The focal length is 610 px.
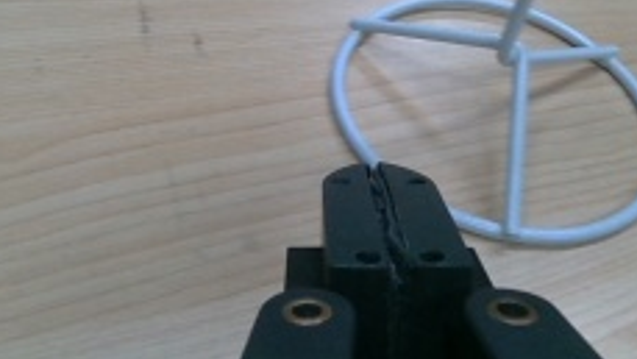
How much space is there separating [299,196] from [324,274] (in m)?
0.124

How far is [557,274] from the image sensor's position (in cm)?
20.3

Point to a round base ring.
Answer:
[504, 118]

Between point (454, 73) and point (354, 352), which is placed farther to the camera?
point (454, 73)

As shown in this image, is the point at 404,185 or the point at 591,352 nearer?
the point at 591,352

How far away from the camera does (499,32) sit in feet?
0.923

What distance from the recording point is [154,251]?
190mm

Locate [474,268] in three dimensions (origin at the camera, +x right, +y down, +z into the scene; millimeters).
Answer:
(20, 12, 79)

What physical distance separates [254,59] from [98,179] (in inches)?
3.27

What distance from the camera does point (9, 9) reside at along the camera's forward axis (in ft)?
0.827

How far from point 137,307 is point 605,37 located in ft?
0.805

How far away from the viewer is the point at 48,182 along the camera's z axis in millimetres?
201

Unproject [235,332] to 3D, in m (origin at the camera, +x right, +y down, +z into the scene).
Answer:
(-0.025, 0.045, 0.177)

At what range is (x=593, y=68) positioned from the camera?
0.273 meters

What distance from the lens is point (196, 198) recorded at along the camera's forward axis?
0.670 ft

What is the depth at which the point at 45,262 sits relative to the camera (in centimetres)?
18.3

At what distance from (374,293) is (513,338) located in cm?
1.9

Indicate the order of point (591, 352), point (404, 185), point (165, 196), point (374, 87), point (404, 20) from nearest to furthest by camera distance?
point (591, 352) → point (404, 185) → point (165, 196) → point (374, 87) → point (404, 20)
